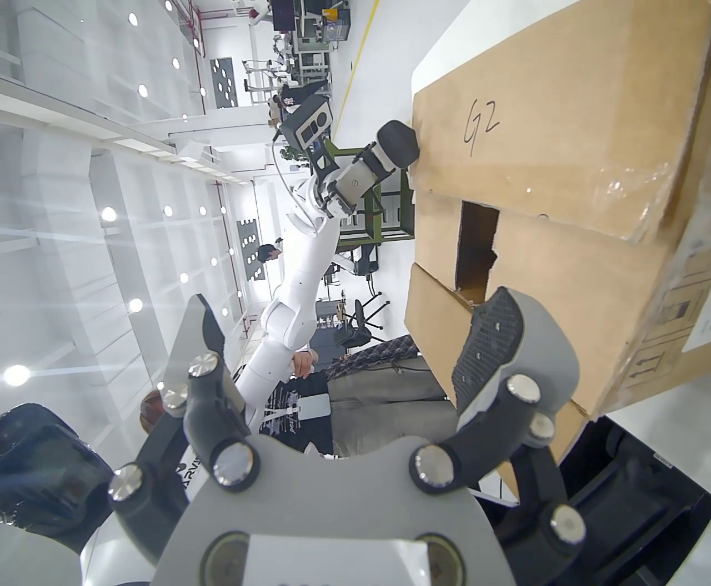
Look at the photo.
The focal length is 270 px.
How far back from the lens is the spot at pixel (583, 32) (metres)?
Approximately 0.12 metres
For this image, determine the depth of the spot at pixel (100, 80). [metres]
Approximately 3.44 metres
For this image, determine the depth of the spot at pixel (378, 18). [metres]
Approximately 2.39 metres
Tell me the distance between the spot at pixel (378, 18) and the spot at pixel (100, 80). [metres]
Approximately 3.95 metres
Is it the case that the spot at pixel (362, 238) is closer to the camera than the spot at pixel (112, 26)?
Yes
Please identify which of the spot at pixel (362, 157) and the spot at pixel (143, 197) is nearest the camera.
The spot at pixel (362, 157)
